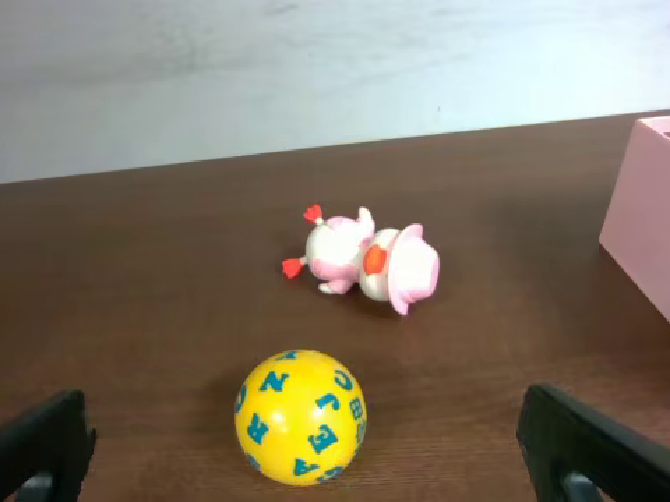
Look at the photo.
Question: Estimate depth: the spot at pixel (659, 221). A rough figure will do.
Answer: The spot at pixel (659, 221) sits about 31 centimeters away.

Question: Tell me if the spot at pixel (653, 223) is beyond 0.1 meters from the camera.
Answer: Yep

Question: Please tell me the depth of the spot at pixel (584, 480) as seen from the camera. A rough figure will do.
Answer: That's 8 centimeters.

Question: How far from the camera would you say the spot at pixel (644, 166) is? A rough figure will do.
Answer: It's roughly 32 centimeters from the lens.

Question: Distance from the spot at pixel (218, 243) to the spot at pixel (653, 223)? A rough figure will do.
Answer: Best guess: 35 centimeters.

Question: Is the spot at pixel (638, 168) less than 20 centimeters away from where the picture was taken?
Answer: Nope

